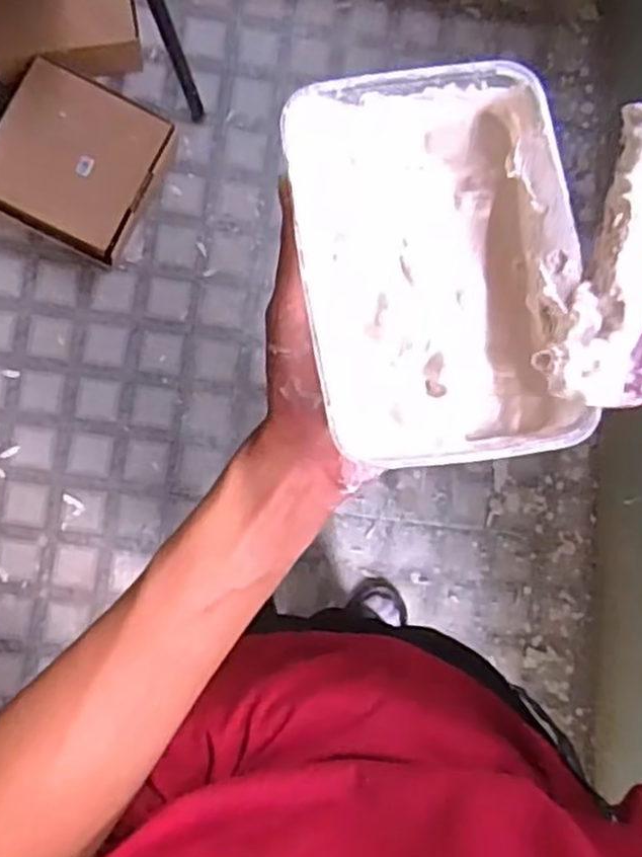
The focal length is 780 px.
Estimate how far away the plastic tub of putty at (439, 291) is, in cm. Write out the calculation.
Edge pixels: (411, 68), (470, 463)
Real span ≈ 17.4 cm
Apparent span = √((470 - 411)² + (463 - 68)²) = 399 px
Distance from the camera = focal length · real span / apparent span = 780 · 17.4 / 399 = 34.0 cm
